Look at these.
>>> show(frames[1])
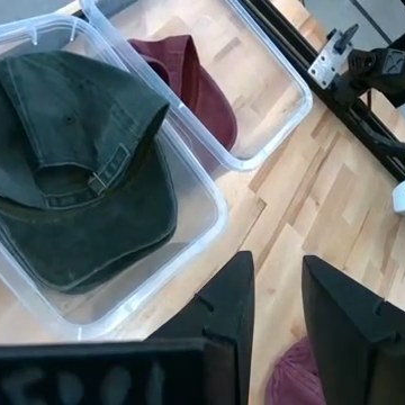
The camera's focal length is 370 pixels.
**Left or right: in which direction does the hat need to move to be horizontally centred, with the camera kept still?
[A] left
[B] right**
[B]

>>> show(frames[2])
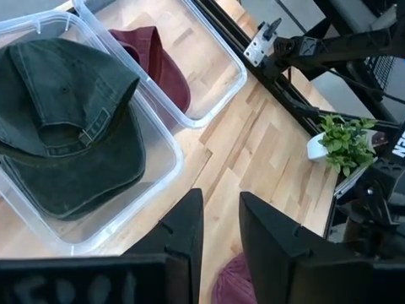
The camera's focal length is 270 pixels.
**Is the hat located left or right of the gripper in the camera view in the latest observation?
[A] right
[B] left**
[B]

